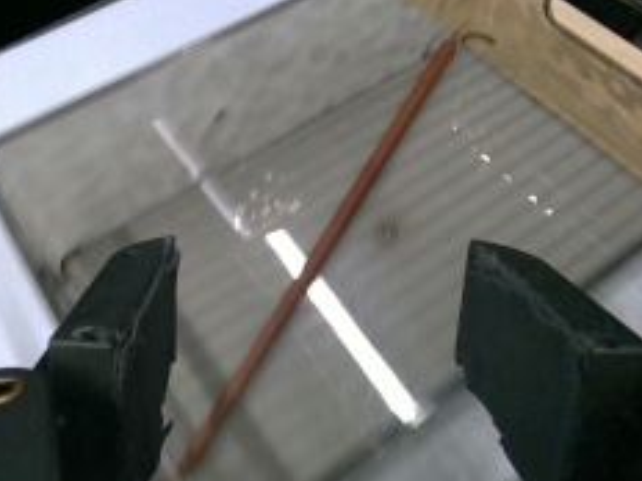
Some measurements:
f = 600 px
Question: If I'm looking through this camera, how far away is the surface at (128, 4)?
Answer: That's 35.6 centimetres.

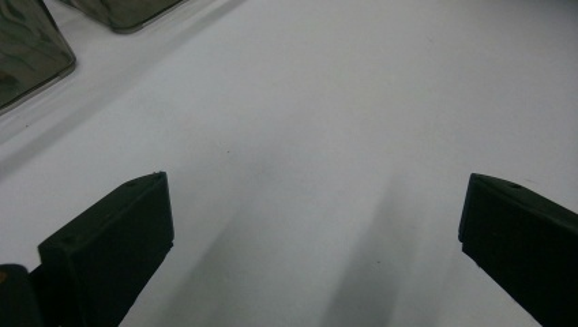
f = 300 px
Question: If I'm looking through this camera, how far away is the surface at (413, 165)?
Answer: That's 14.8 centimetres.

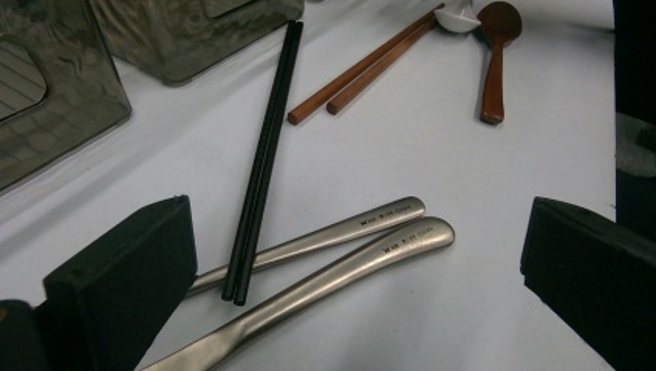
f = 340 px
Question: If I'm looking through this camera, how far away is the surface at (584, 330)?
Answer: That's 6.8 centimetres.

